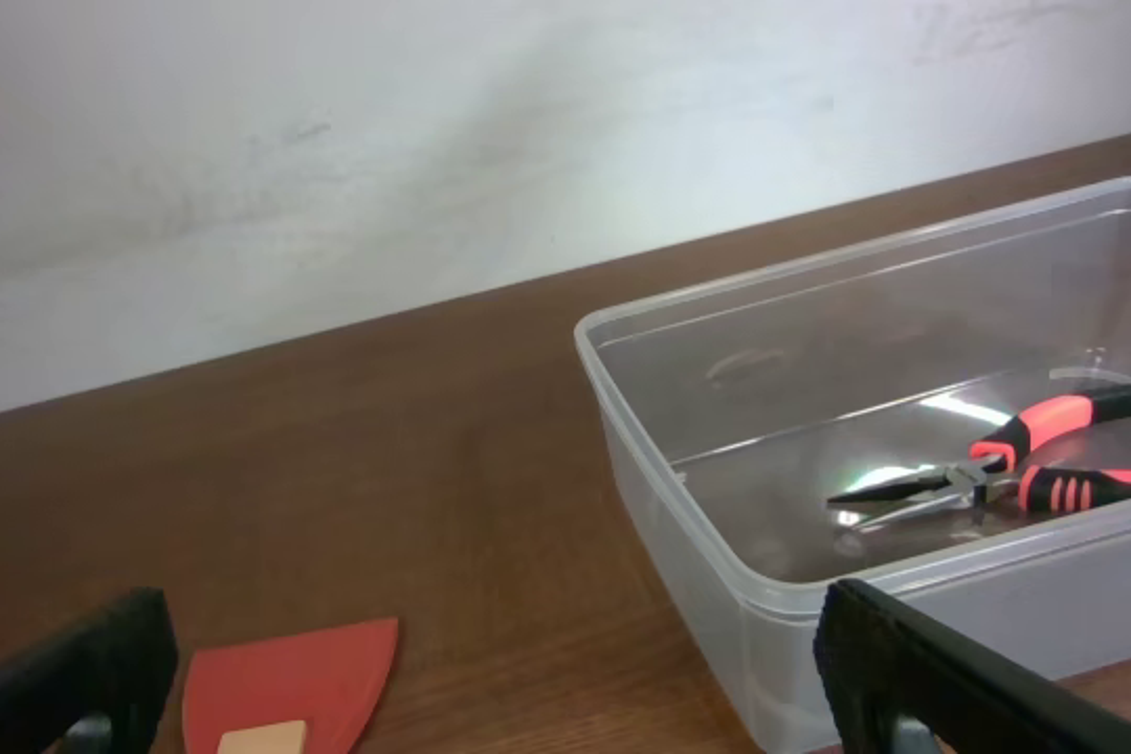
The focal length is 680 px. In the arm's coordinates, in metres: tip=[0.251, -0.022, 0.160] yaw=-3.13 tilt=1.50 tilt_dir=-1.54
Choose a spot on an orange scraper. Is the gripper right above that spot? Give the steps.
Orange scraper: at (311, 677)
Where the gripper would land: below the image
Error right in the image ≈ -0.113 m
Error up in the image ≈ 0.120 m
Image right, in the arm's axes = (cos(yaw), sin(yaw)) = (cos(-3.13), sin(-3.13)) = (-1.000, -0.012)
Image up, in the arm's axes = (-sin(yaw), cos(yaw)) = (0.012, -1.000)
Move = error right × image right + error up × image up = -0.113 × (-1.000, -0.012) + 0.120 × (0.012, -1.000) = (0.114, -0.119) m
Target = tip + move = (0.251, -0.022) + (0.114, -0.119) = (0.365, -0.141) m
Distance to move = √(0.114² + (-0.119)²) = 0.165 m
Lined up (within 0.02 m)? 0.165 ≥ 0.02, so no
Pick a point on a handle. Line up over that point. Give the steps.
Handle: at (1069, 411)
Where the gripper would land: below the image
Error right in the image ≈ 0.253 m
Error up in the image ≈ 0.210 m
Image right, in the arm's axes = (cos(yaw), sin(yaw)) = (cos(-3.13), sin(-3.13)) = (-1.000, -0.012)
Image up, in the arm's axes = (-sin(yaw), cos(yaw)) = (0.012, -1.000)
Move = error right × image right + error up × image up = 0.253 × (-1.000, -0.012) + 0.210 × (0.012, -1.000) = (-0.250, -0.213) m
Target = tip + move = (0.251, -0.022) + (-0.250, -0.213) = (0.001, -0.235) m
Distance to move = √((-0.250)² + (-0.213)²) = 0.328 m
Lined up already (within 0.02 m)? 0.328 ≥ 0.02, so no
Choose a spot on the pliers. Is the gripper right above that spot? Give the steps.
Pliers: at (1054, 491)
Where the gripper would land: below the image
Error right in the image ≈ 0.214 m
Error up in the image ≈ 0.161 m
Image right, in the arm's axes = (cos(yaw), sin(yaw)) = (cos(-3.13), sin(-3.13)) = (-1.000, -0.012)
Image up, in the arm's axes = (-sin(yaw), cos(yaw)) = (0.012, -1.000)
Move = error right × image right + error up × image up = 0.214 × (-1.000, -0.012) + 0.161 × (0.012, -1.000) = (-0.212, -0.164) m
Target = tip + move = (0.251, -0.022) + (-0.212, -0.164) = (0.039, -0.186) m
Distance to move = √((-0.212)² + (-0.164)²) = 0.268 m
Lined up (within 0.02 m)? 0.268 ≥ 0.02, so no
